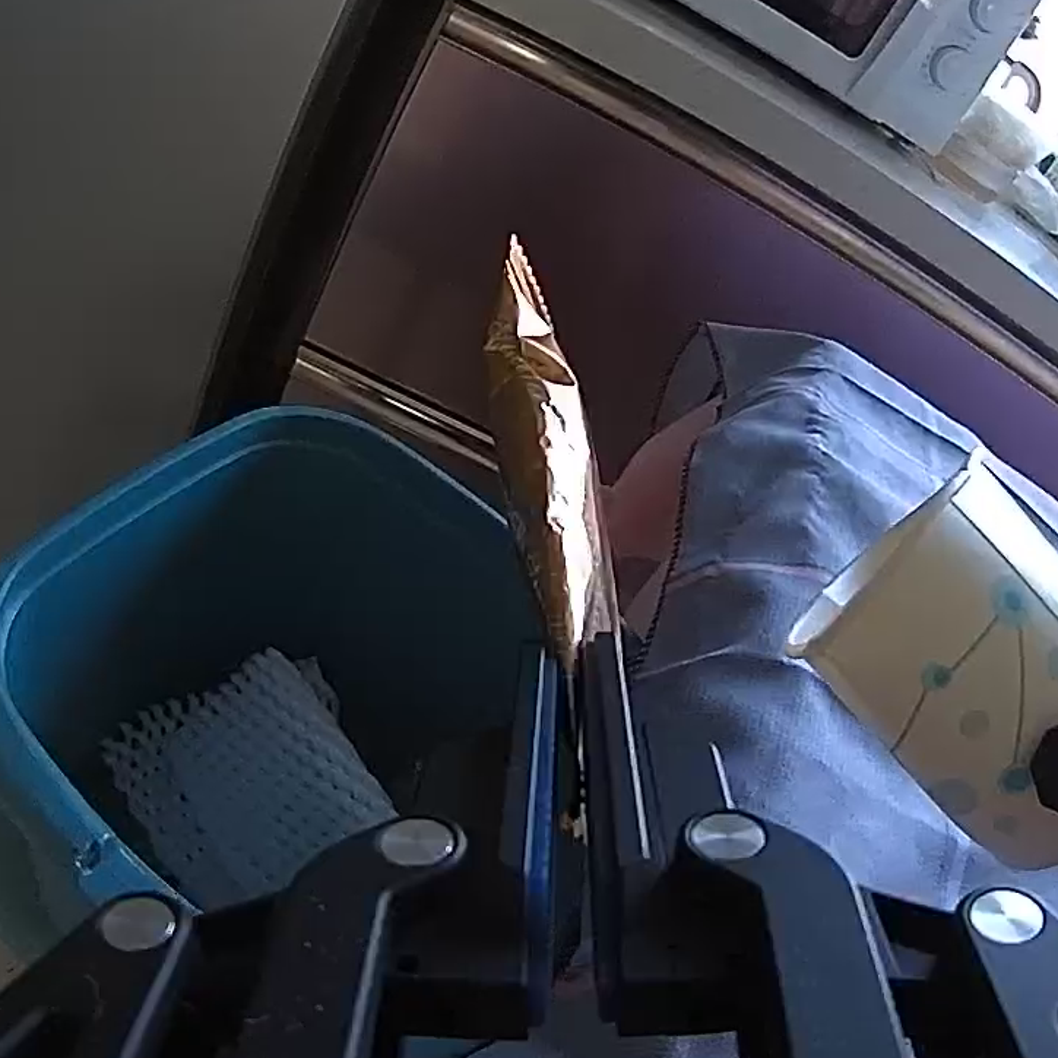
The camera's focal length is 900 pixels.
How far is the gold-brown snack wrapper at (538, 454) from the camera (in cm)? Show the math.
Actual size ~ 1.4 cm
Edges: (500, 463), (589, 443)
Size in pixels = sqrt((589 - 500)**2 + (463 - 443)**2) = 91 px
Distance from the camera = focal length * actual size / size in pixels = 900 * 1.4 / 91 = 13.8 cm
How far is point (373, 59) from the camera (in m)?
0.648
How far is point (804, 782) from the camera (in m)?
0.229
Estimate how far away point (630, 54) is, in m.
0.603
